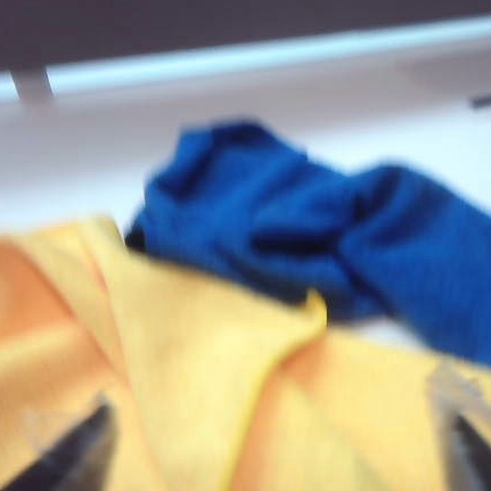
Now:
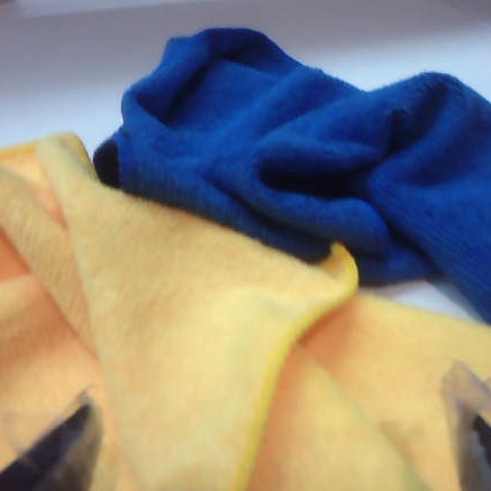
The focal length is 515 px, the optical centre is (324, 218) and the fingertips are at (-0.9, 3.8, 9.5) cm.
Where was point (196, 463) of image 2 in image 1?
[200, 453]
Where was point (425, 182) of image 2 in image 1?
[382, 245]
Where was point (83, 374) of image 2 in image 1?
[117, 392]
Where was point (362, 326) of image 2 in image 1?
[330, 354]
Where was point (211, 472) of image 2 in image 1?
[210, 459]
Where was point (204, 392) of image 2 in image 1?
[206, 404]
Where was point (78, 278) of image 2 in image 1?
[113, 323]
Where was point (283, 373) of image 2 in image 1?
[266, 389]
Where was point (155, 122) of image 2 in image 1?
[171, 202]
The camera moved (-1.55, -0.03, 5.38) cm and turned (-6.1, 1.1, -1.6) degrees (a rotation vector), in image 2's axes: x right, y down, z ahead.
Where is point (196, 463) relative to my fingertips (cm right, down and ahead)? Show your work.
Match in image 1: (200, 453)
Lens distortion: small
With the camera's turn undone = (200, 453) rotated by (6.1, -1.1, 1.6) degrees = (189, 387)
Parallax in y = 387 - 463 = -76 px
Pixels from centre = 387 - 218 = 169 px
Depth = (focal length * move down - pixels from centre * move ahead) / parallax = (515 * (-0.03) - 169 * 5.38) / (-76) = (-15.45 - 909.22) / (-76) = -924.67 / (-76) = 12.2 cm
Right of the camera = (x - centre x) * depth / focal length = (196 - 324) * 12.2 / 515 = -3.0 cm
Down from the camera = (y - centre y) * depth / focal length = (463 - 218) * 12.2 / 515 = 5.8 cm
From the fingertips = (right, down, depth) - fingertips = (-3.0, 5.8, 12.2) - (-0.9, 3.8, 9.5) = (-2.1, 2.0, 2.7) cm
Would the fingertips close on that exact spot? no
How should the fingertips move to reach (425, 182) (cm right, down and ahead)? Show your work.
Match in image 1: (382, 245)
Lens distortion: small
With the camera's turn undone = (382, 245) rotated by (6.1, -1.1, 1.6) degrees = (372, 192)
Parallax in x = 372 - 425 = -53 px
Pixels from centre = 372 - 324 = 48 px
Depth = (focal length * move right - pixels from centre * move ahead) / parallax = (515 * (-1.55) - 48 * 5.38) / (-53) = (-798.25 - 258.24) / (-53) = -1056.49 / (-53) = 19.9 cm
Right of the camera = (x - centre x) * depth / focal length = (425 - 324) * 19.9 / 515 = 3.9 cm
Down from the camera = (y - centre y) * depth / focal length = (182 - 218) * 19.9 / 515 = -1.4 cm
From the fingertips = (right, down, depth) - fingertips = (3.9, -1.4, 19.9) - (-0.9, 3.8, 9.5) = (4.8, -5.2, 10.4) cm
Would the fingertips close on that exact spot? no
